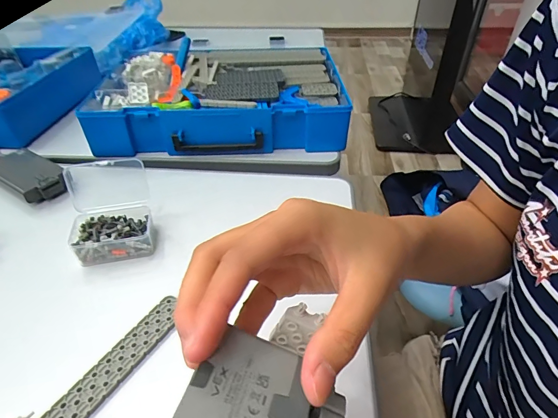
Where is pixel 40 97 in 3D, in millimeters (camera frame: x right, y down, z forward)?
(-418, -195, 639)

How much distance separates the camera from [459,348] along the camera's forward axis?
0.41 metres

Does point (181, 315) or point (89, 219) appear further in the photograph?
point (89, 219)

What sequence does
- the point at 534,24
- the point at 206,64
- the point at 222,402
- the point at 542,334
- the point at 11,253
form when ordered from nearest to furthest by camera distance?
1. the point at 222,402
2. the point at 542,334
3. the point at 534,24
4. the point at 11,253
5. the point at 206,64

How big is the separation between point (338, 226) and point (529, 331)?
6.78 inches

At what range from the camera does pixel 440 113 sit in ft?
5.51

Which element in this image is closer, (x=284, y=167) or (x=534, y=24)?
(x=534, y=24)

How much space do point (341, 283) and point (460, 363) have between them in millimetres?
295

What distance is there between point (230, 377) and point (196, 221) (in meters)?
0.28

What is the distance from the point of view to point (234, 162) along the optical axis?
49.8 centimetres

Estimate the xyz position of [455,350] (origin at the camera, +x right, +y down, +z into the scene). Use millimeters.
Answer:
(201, 161, 415)

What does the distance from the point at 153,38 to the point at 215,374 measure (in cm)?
81.2

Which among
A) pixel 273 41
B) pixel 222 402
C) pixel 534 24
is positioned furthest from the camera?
pixel 273 41

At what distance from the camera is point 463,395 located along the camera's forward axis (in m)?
0.36

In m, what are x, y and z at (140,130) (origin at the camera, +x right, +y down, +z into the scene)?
(-0.186, -0.106, 0.489)

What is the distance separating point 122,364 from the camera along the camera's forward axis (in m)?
0.28

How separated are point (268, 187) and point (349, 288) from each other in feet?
0.97

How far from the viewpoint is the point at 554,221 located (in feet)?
0.75

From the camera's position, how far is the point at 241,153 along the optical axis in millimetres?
500

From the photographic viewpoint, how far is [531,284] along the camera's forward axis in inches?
9.53

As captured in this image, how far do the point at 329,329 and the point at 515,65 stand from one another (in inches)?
10.25

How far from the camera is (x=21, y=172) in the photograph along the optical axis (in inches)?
17.07

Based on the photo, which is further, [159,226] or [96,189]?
[96,189]
